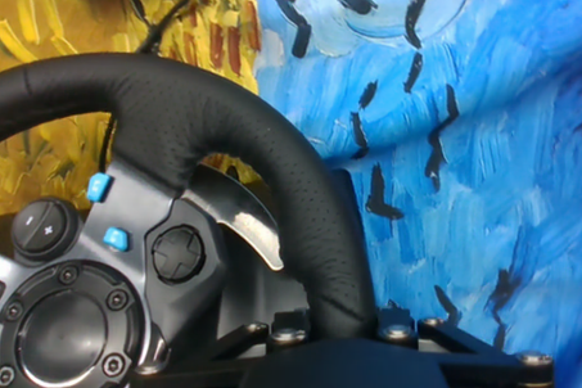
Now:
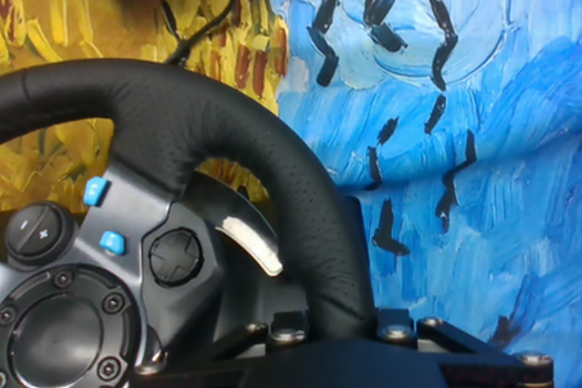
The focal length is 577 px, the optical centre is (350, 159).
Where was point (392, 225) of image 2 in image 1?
[384, 190]
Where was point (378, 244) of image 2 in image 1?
[372, 211]
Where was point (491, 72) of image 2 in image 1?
[464, 24]
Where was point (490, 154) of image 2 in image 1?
[471, 107]
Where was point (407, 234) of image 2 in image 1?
[400, 198]
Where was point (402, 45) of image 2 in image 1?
[372, 6]
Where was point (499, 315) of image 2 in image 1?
[498, 268]
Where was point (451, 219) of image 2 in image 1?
[441, 177]
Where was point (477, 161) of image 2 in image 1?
[460, 115]
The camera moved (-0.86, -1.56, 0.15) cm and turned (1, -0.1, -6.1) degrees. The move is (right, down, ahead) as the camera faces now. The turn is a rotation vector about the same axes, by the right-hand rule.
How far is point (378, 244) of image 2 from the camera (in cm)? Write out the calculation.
In image 1: (372, 211)
Lens distortion: small
With the camera's turn undone = (372, 211) rotated by (-1, 0.1, 6.1) degrees = (367, 223)
Shift in y = 223 - 244 = -21 px
Pixels from centre = 223 - 159 = 64 px
Depth = (focal length * move down - pixels from centre * move ahead) / shift = (577 * (-1.56) - 64 * 0.15) / (-21) = (-900.12 - 9.6) / (-21) = -909.72 / (-21) = 43.3 cm
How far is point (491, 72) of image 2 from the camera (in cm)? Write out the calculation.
In image 1: (464, 24)
Lens distortion: small
With the camera's turn undone = (464, 24) rotated by (-1, 0.1, 6.1) degrees = (478, 47)
Shift in y = 47 - 72 = -25 px
Pixels from centre = 47 - 159 = -112 px
Depth = (focal length * move down - pixels from centre * move ahead) / shift = (577 * (-1.56) - (-112) * 0.15) / (-25) = (-900.12 - (-16.8)) / (-25) = -883.32 / (-25) = 35.3 cm
